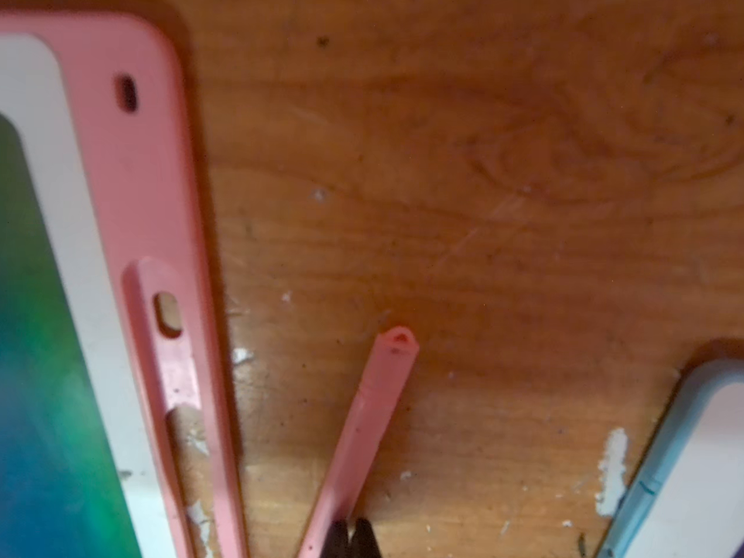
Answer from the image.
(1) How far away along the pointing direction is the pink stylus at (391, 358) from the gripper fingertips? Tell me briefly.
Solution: The approach-axis offset between the TCP and the pink stylus at (391, 358) is 0.6 centimetres.
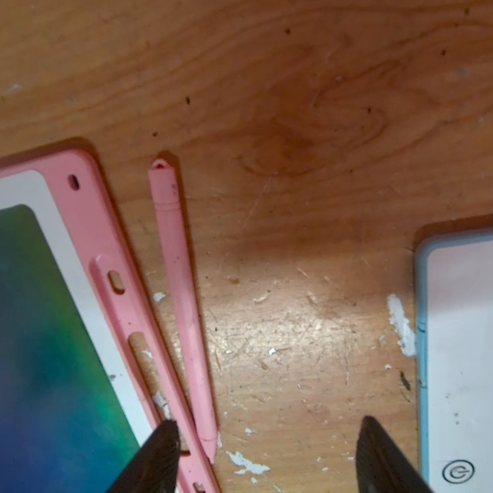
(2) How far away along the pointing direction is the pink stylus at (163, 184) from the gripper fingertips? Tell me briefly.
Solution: The approach-axis offset between the TCP and the pink stylus at (163, 184) is 4.4 centimetres.
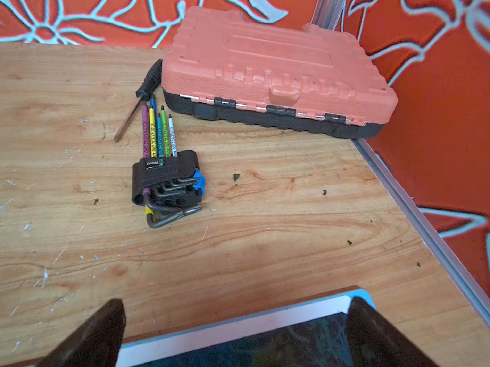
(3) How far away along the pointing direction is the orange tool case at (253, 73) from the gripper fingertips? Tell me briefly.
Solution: The approach-axis offset between the TCP and the orange tool case at (253, 73) is 20.4 centimetres.
